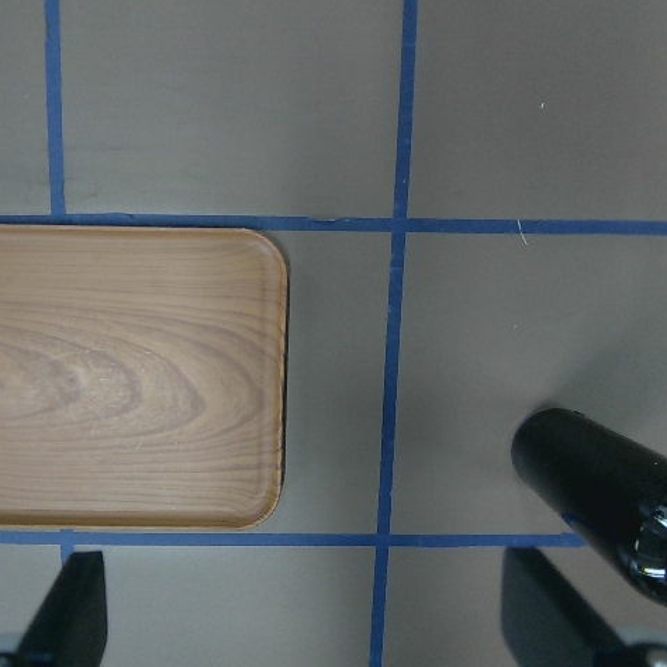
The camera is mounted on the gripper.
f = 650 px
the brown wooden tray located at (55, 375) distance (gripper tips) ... 36 centimetres
